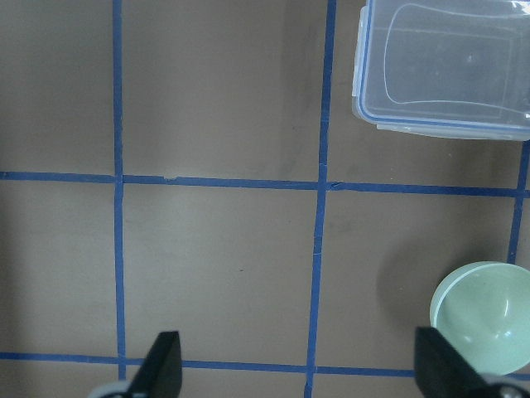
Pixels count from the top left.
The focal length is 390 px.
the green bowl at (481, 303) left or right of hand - Right
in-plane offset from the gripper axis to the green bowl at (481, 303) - Right 10in; down 4in
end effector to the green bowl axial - 12in
